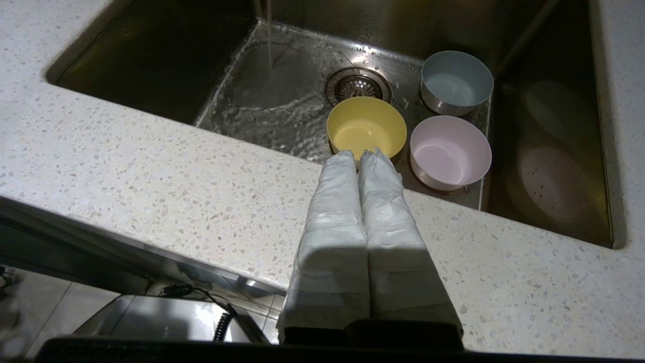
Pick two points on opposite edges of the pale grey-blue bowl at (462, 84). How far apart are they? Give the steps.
True size ≈ 11.5 cm
Edges: (420, 80), (493, 87)
Size in pixels = √((493 - 420)² + (87 - 80)²) = 73 px
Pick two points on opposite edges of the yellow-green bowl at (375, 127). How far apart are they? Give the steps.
True size ≈ 12.0 cm
Edges: (326, 130), (406, 126)
Size in pixels = √((406 - 326)² + (130 - 126)²) = 80 px
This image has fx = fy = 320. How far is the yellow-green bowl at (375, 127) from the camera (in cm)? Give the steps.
Depth = focal length · true size / size in pixels = 320 · 12.0 / 80 = 48.0 cm
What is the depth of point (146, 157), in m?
0.248
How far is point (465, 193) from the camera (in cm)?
48.3
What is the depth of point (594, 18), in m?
0.355
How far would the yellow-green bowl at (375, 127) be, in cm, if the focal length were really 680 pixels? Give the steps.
Depth = focal length · true size / size in pixels = 680 · 12.0 / 80 = 102.0 cm
